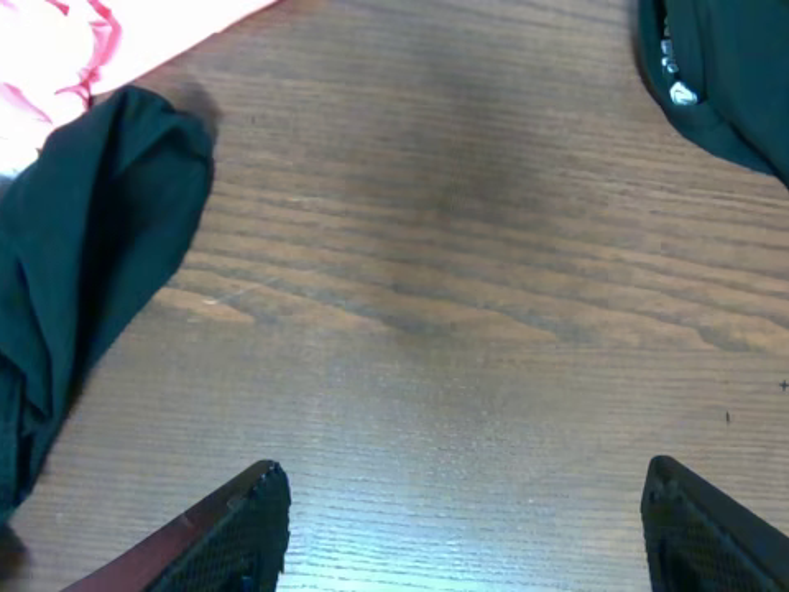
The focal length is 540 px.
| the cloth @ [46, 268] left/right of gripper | left |
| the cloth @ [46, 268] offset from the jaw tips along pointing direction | 12.9 centimeters |
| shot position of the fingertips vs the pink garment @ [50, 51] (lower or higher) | lower |
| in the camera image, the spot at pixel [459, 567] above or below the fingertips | below |
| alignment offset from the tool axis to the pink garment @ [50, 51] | 20.3 centimeters left, 6.6 centimeters up |
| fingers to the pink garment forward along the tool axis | 22.2 centimeters |
